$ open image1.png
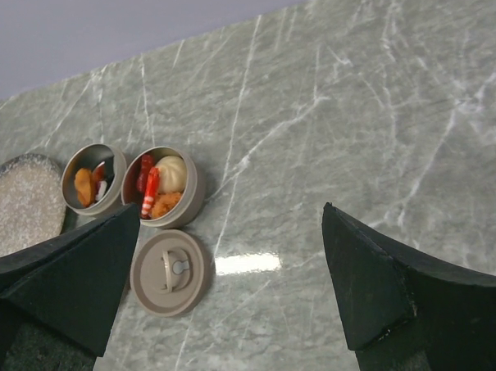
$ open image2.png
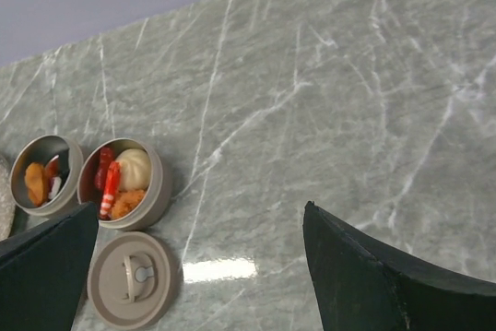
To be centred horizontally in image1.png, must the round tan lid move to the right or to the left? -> right
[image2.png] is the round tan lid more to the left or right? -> left
